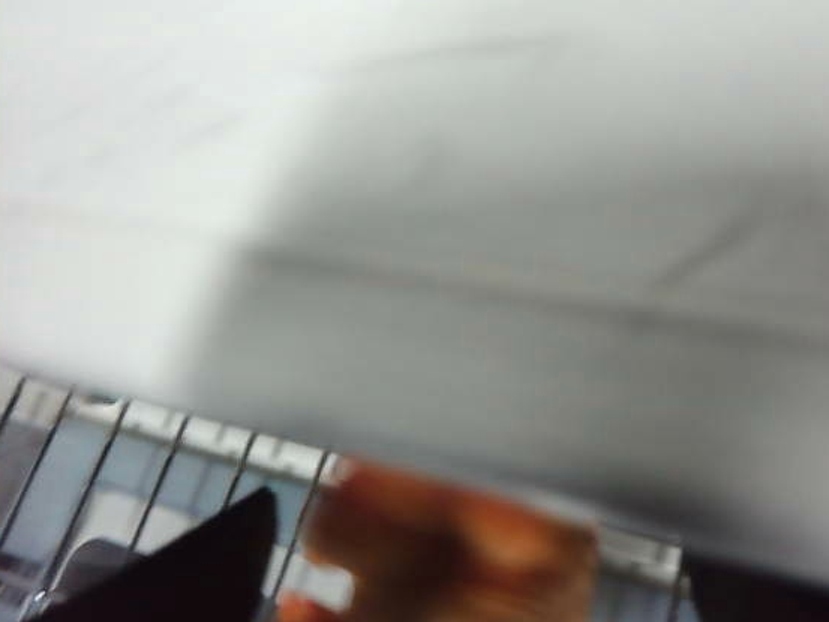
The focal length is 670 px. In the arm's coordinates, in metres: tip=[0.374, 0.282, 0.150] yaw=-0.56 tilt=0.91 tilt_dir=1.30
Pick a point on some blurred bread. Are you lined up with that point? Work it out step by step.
Blurred bread: pixel (433, 588)
Where the gripper would land if lowered vertically: (480, 508)
Offset right in the picture ≈ -0.002 m
Offset up in the picture ≈ -0.016 m
Picture right, in the arm's axes = (cos(yaw), sin(yaw)) = (cos(-0.56), sin(-0.56)) = (0.847, -0.531)
Picture up, in the arm's axes = (-sin(yaw), cos(yaw)) = (0.531, 0.847)
Move = offset right × picture right + offset up × picture up = -0.002 × (0.847, -0.531) + (-0.016) × (0.531, 0.847) = (-0.010, -0.012) m
Goal = tip + move = (0.374, 0.282) + (-0.010, -0.012) = (0.364, 0.270) m
Distance to move = √((-0.010)² + (-0.012)²) = 0.016 m
Lined up (within 0.02 m)? 0.016 < 0.02, so yes
